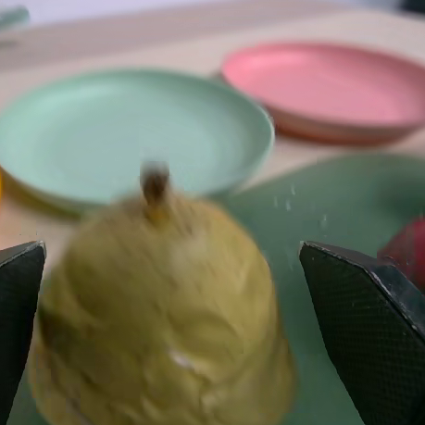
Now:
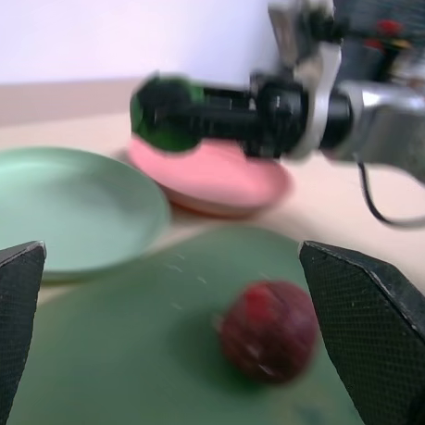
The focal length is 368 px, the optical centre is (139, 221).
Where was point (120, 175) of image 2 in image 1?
[210, 96]
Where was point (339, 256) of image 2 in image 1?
on the gripper
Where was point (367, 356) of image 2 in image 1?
on the gripper
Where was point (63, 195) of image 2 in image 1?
[140, 123]
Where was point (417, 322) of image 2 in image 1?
on the gripper
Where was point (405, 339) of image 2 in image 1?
on the gripper
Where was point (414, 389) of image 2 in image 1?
on the gripper
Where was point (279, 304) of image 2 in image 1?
out of view
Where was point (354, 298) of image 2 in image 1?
on the gripper
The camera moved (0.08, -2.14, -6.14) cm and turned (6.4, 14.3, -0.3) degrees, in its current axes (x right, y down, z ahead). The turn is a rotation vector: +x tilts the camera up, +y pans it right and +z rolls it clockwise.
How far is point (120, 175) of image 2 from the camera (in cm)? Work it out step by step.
Same point in image 1: (210, 96)
Lens distortion: small
Without the rotation = (210, 96) rotated by (-6.4, -14.3, 0.3) degrees = (117, 142)
Shift in y = 142 - 175 = -33 px
Pixels from centre = 142 - 221 = -79 px
Depth = (focal length * move down - pixels from centre * move ahead) / shift = (368 * (-2.14) - (-79) * (-6.14)) / (-33) = (-787.52 - 485.06) / (-33) = -1272.58 / (-33) = 38.6 cm
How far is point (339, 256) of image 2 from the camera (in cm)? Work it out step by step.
Same point in image 1: it moves with the camera, so can't triangulate
Depth ~ 8.3 cm
